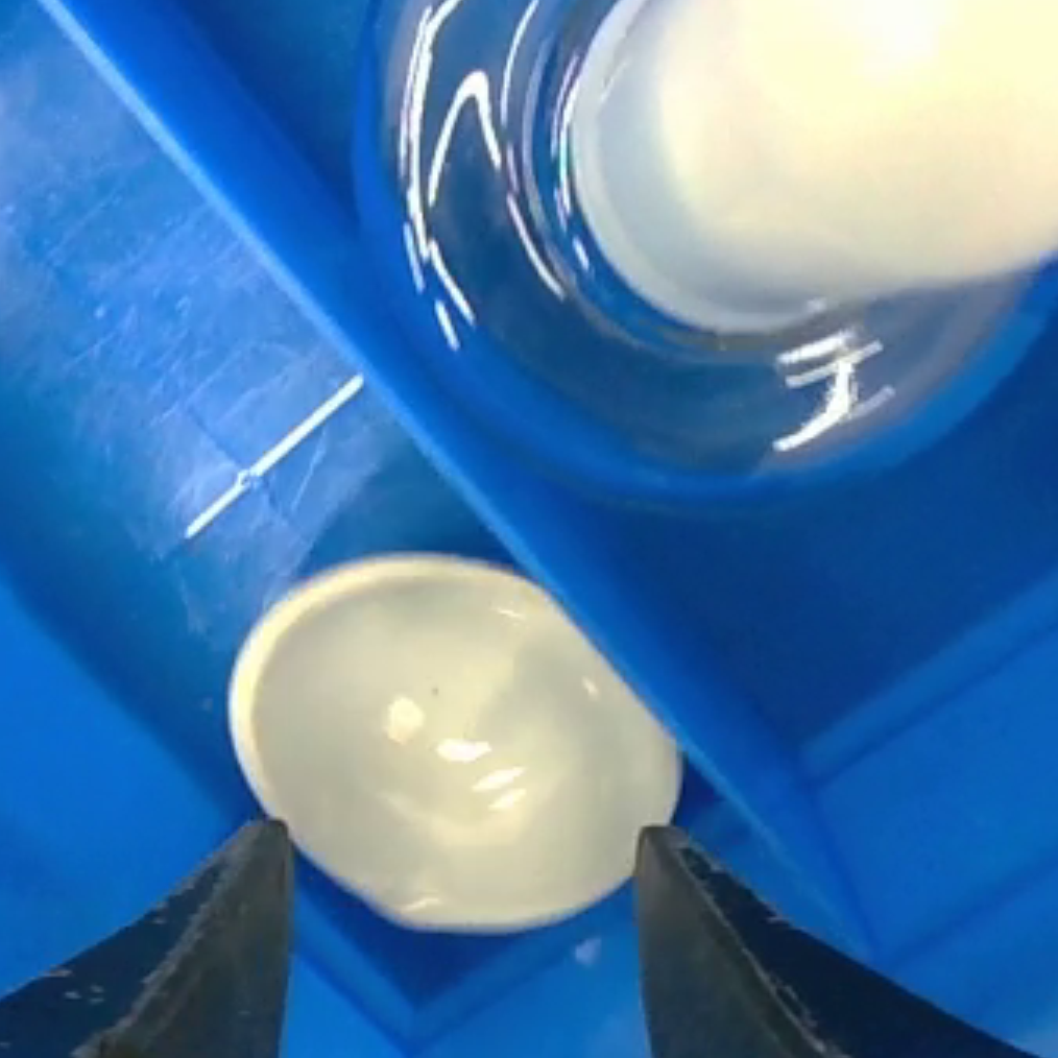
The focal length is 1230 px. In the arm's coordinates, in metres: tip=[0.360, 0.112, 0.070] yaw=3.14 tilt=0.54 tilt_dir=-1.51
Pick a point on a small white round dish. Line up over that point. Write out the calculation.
Small white round dish: at (458, 762)
Going straight down, the gripper lands at: (472, 755)
Offset right in the picture: about -0.002 m
Offset up in the picture: about -0.001 m
Picture right, in the arm's axes = (cos(yaw), sin(yaw)) = (cos(3.14), sin(3.14)) = (-1.000, 0.002)
Picture up, in the arm's axes = (-sin(yaw), cos(yaw)) = (-0.002, -1.000)
Move = offset right * picture right + offset up * picture up = -0.002 * (-1.000, 0.002) + (-0.001) * (-0.002, -1.000) = (0.002, 0.001) m
Target = tip + move = (0.360, 0.112) + (0.002, 0.001) = (0.362, 0.113) m
Length of the move = sqrt(0.002^2 + 0.001^2) = 0.002 m
Already lined up (within 0.02 m)? 0.002 < 0.02, so yes
